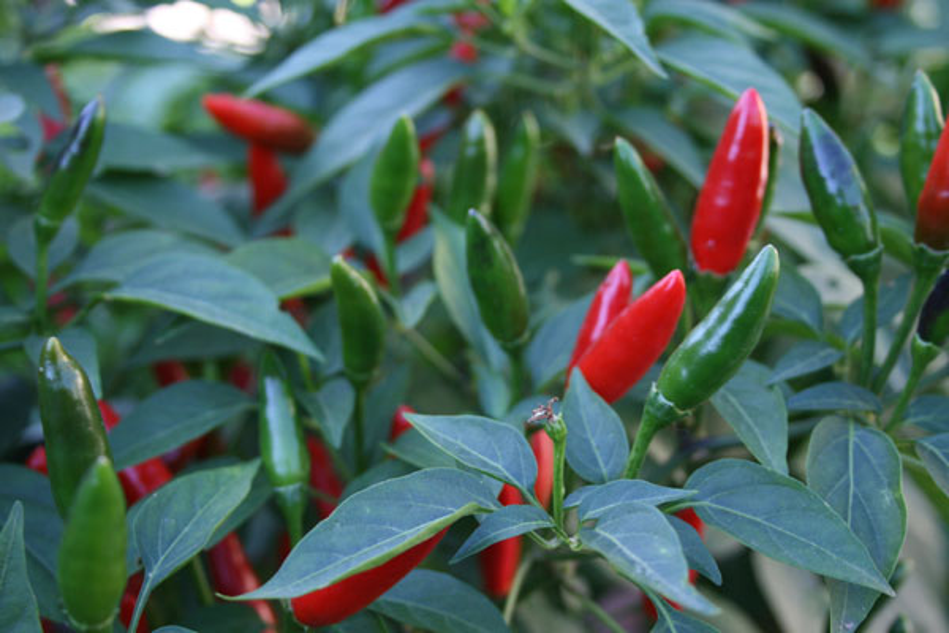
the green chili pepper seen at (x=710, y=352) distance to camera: 249 mm
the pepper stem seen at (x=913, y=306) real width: 3 mm
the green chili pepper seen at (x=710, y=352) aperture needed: 11 mm
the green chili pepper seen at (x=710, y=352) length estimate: 50 mm
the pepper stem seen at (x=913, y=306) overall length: 32 mm
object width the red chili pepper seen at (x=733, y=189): 13 mm
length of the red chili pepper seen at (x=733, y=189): 40 mm
